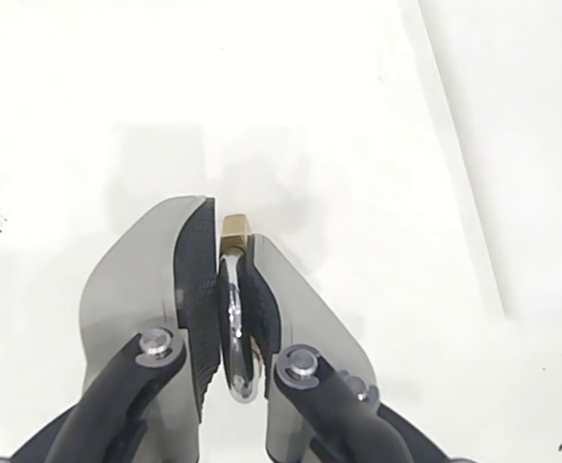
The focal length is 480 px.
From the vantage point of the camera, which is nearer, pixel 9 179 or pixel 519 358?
pixel 9 179

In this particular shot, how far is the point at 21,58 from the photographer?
146 mm

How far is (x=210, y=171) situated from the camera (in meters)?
0.16

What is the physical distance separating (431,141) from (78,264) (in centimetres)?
12.9

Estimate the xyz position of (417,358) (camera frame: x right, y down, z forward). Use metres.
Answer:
(0.052, 0.049, 0.185)

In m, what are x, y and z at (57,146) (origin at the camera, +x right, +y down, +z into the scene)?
(-0.073, -0.028, 0.152)

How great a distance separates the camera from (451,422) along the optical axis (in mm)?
193

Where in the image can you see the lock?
(238, 325)

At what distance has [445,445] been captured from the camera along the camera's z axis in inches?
7.67

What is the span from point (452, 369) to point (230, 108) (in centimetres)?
12.9

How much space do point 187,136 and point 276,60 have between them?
3.8cm

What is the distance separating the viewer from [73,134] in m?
0.15

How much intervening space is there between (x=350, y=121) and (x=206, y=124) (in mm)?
49

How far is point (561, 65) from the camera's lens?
6.75 inches

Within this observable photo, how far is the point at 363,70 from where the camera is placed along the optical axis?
0.532ft

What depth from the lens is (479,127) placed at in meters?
0.17

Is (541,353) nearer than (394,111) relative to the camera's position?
No
